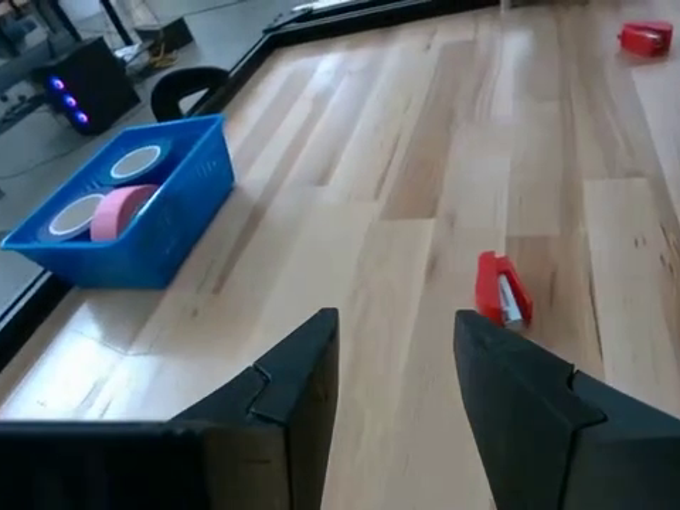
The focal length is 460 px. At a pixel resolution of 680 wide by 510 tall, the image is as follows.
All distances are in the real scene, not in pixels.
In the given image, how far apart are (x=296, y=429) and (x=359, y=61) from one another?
1.739 feet

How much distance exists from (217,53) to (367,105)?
10.495ft

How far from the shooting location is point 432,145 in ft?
1.18

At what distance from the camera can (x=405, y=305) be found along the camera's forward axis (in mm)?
252

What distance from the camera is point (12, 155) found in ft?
10.81

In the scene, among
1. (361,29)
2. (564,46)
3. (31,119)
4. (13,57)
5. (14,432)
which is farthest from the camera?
(31,119)

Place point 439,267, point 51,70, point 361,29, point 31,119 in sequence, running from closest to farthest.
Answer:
point 439,267 → point 361,29 → point 51,70 → point 31,119

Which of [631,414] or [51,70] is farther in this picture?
[51,70]

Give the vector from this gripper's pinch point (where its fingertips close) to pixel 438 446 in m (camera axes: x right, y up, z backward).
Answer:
(0.028, -0.061, -0.082)

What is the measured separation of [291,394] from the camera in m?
0.07

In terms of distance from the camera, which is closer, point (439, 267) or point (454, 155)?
point (439, 267)

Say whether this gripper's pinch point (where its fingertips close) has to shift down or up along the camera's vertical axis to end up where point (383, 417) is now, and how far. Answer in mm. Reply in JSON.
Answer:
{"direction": "down", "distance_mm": 54}

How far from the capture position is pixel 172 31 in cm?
359.9

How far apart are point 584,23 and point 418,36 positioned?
18.0 cm

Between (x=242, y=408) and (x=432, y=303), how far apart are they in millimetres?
196

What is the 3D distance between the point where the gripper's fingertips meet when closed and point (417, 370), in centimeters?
11.9

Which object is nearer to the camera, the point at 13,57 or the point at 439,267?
the point at 439,267

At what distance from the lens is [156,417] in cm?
24.6

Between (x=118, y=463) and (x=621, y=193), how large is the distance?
0.30 metres

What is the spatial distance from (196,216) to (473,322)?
29.5 cm

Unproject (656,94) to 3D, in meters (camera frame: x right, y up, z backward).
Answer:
(0.230, 0.117, -0.324)

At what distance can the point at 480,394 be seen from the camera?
0.285 ft

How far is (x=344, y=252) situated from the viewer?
299mm

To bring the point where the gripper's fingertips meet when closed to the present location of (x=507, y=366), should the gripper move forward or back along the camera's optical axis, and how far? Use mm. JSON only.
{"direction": "back", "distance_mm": 33}

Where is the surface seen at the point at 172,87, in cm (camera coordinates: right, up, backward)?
(-19.4, 19.4, -53.8)

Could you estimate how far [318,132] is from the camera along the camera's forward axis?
0.43m

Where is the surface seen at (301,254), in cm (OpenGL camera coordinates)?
(-2.6, 0.0, -31.1)
